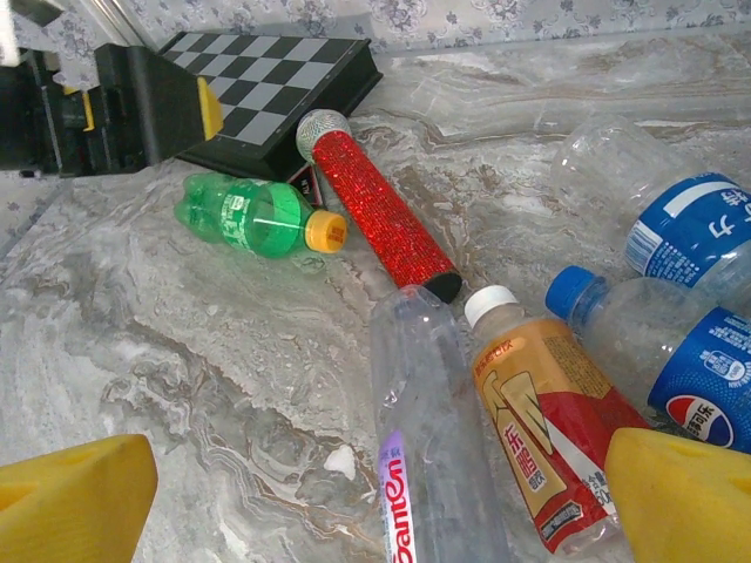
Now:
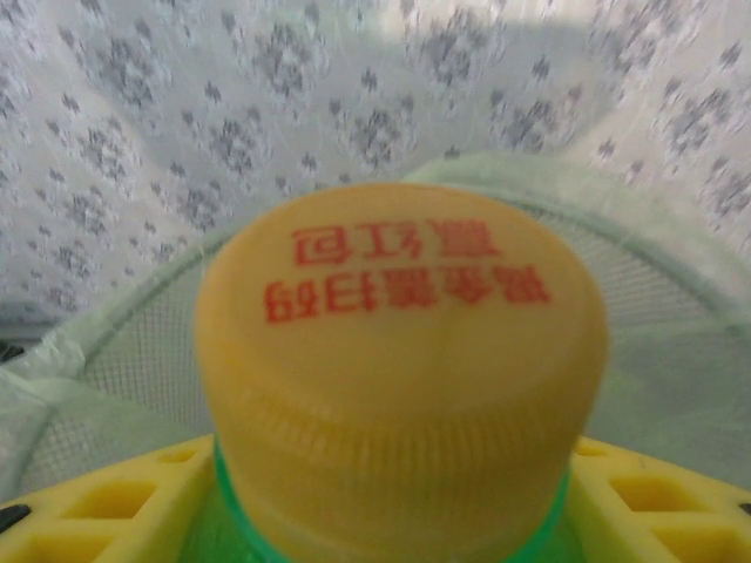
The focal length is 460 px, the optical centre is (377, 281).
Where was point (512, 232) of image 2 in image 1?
moved
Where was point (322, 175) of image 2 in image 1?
out of view
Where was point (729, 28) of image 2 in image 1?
out of view
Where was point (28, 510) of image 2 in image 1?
on the gripper
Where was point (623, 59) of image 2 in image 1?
out of view
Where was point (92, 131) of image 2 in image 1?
out of view
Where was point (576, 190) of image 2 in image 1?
out of view
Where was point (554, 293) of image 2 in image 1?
moved
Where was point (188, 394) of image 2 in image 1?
out of view
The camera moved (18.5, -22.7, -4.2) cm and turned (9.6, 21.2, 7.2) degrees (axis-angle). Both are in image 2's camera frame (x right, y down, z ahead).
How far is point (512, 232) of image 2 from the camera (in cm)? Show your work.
In image 1: it moved, so can't triangulate
Depth by eye: about 6.9 cm
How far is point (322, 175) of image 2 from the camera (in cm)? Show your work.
In image 1: out of view, so can't triangulate
Depth by eye: about 38.4 cm
